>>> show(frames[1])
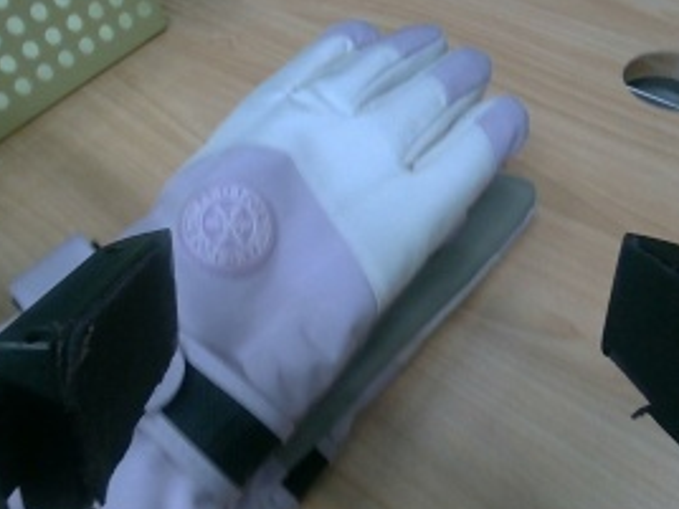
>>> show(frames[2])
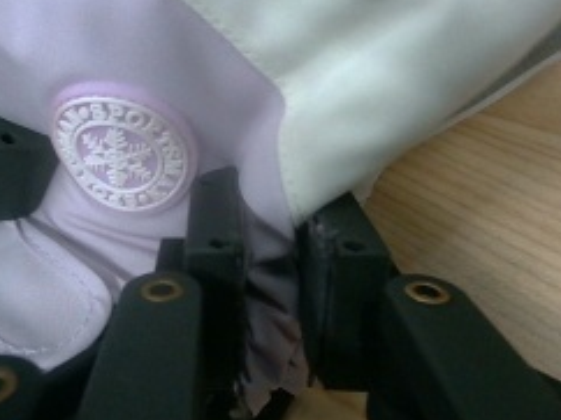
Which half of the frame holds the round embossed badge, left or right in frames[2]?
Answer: left
